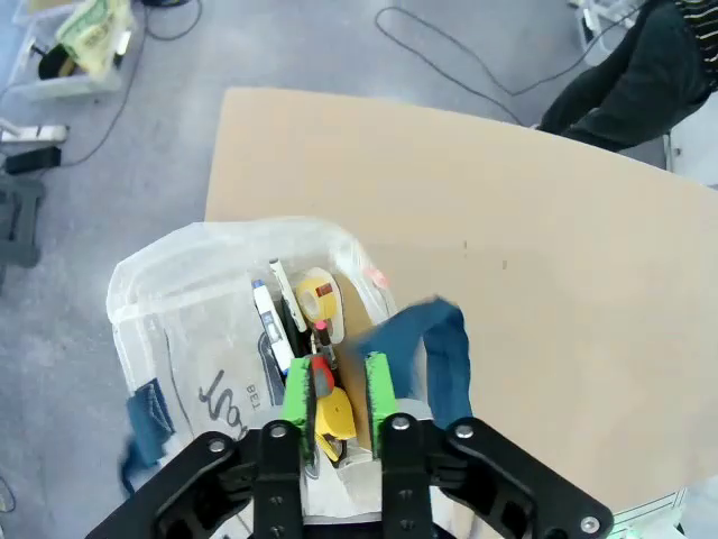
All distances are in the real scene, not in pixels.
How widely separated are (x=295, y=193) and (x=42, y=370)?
1578mm

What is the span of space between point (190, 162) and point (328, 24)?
755 millimetres

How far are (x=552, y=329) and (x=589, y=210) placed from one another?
180 mm

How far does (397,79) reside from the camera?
1.40 metres

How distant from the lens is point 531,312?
0.50 metres

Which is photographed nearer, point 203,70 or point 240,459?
point 240,459

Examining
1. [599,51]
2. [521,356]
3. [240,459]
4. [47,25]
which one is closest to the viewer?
[240,459]

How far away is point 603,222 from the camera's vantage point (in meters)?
0.52

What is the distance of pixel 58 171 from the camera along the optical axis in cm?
130.7

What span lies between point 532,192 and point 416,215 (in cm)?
16.7

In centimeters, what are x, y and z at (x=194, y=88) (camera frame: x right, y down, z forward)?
(-61.9, -70.6, 134.2)

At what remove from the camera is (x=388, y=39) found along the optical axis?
55.15 inches

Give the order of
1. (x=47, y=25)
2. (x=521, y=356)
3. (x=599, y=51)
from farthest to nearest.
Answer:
1. (x=599, y=51)
2. (x=47, y=25)
3. (x=521, y=356)

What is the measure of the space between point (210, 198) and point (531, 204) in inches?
16.20

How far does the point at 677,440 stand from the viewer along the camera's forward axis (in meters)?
0.54

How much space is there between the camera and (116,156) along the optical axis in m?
1.32

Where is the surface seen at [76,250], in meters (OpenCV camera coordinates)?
(-1.091, -0.094, 1.313)

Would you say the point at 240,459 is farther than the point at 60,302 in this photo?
No

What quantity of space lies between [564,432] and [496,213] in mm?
329

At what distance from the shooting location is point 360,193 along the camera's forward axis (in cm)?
48.2

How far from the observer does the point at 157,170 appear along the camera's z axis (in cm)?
133.2

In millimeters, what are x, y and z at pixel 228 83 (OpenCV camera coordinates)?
(-486, -714, 1351)

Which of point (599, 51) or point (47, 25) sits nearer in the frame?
point (47, 25)
